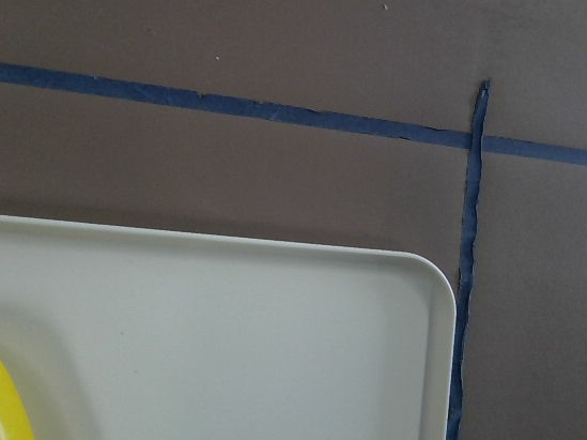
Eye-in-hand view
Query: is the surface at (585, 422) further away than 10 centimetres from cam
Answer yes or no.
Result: yes
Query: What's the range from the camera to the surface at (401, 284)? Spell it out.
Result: twenty-nine centimetres
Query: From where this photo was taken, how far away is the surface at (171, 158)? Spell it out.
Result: twenty-seven centimetres
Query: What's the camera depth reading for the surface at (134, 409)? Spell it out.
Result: twenty-six centimetres
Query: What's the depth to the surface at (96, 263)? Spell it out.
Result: twenty-six centimetres
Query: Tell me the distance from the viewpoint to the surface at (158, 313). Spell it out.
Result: twenty-seven centimetres
